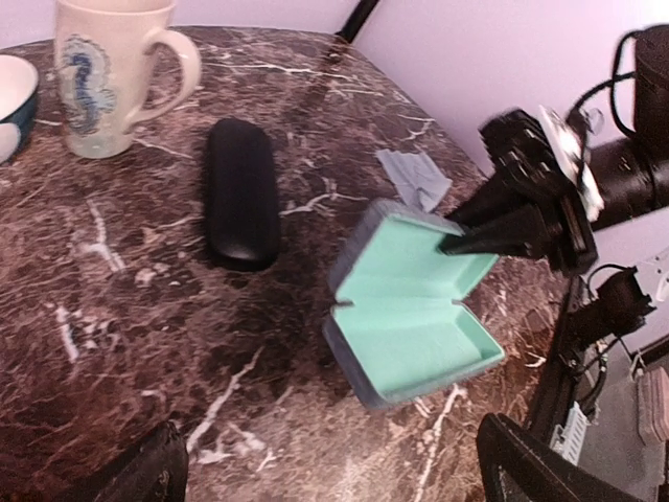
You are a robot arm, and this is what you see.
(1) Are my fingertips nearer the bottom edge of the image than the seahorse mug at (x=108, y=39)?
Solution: Yes.
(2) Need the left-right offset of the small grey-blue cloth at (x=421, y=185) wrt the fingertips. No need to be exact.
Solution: Approximately 5 inches right.
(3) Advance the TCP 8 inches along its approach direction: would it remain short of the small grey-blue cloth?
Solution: yes
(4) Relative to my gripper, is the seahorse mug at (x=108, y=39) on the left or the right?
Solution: Left, that's it.
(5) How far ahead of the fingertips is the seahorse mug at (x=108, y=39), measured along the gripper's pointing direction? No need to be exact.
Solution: I'd say 6 inches.
